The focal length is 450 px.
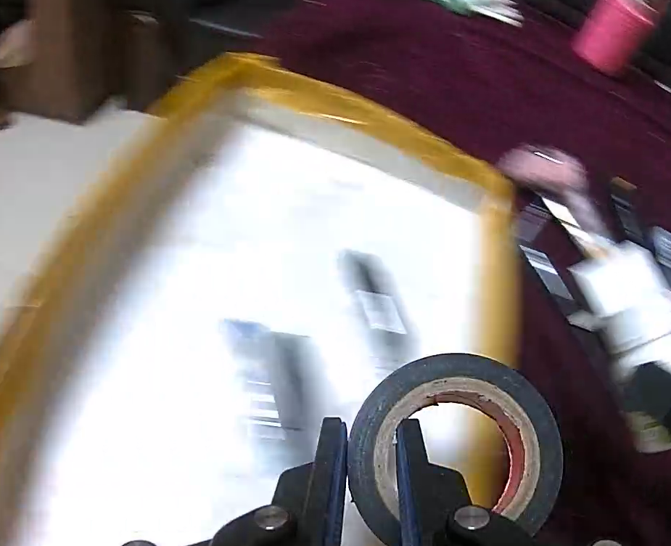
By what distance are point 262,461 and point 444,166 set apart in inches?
7.97

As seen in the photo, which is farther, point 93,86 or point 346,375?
point 93,86

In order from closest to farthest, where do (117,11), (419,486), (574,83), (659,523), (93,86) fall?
(419,486)
(659,523)
(574,83)
(117,11)
(93,86)

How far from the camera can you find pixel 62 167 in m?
1.175

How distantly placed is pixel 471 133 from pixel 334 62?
13.2 cm

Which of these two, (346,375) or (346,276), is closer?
(346,375)

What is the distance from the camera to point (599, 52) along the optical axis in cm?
53.6

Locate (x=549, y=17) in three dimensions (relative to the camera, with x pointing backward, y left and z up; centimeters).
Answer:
(-64.3, -36.9, 47.1)

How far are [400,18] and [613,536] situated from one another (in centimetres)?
52.3

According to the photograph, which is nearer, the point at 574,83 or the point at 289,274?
the point at 289,274

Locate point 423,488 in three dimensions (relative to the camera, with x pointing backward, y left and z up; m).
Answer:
(-0.085, -0.018, -0.045)

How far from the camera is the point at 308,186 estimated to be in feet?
0.868

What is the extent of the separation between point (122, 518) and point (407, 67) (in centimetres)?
41.3

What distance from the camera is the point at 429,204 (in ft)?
0.931

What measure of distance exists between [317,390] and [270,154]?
15.0 cm

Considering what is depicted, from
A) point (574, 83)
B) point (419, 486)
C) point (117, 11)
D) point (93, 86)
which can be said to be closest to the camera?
point (419, 486)

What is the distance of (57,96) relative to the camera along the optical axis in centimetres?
118.0

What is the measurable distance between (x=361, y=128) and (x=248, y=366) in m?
0.161

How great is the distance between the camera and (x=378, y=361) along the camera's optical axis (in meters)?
0.213

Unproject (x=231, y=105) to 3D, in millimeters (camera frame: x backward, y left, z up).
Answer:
(-263, 66, 106)

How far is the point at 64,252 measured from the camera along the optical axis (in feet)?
0.502

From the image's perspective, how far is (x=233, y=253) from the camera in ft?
0.738

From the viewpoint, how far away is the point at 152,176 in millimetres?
207
